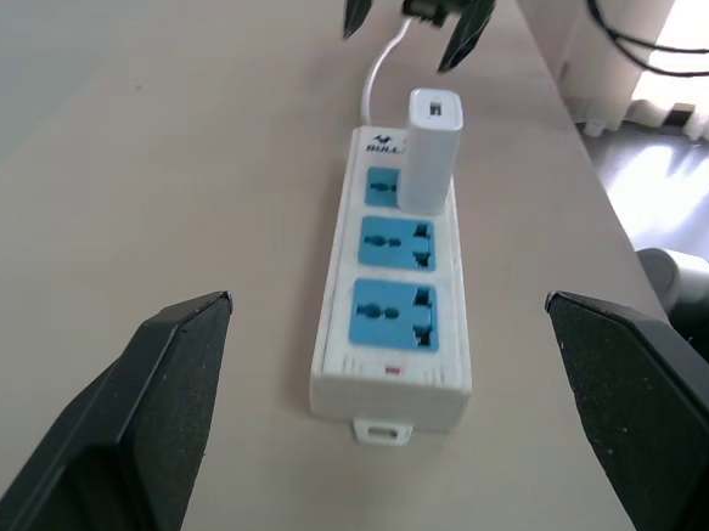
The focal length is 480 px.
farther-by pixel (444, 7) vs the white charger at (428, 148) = 12.9 centimetres.
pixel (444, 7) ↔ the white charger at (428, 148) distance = 18.5 centimetres.
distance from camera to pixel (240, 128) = 34.3 centimetres.
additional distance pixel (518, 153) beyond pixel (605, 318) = 25.3 centimetres.
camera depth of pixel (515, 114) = 37.3 centimetres.
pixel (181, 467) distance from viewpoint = 7.3 centimetres.
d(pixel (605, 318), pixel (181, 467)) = 7.4 centimetres.
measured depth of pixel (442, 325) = 18.2 centimetres.
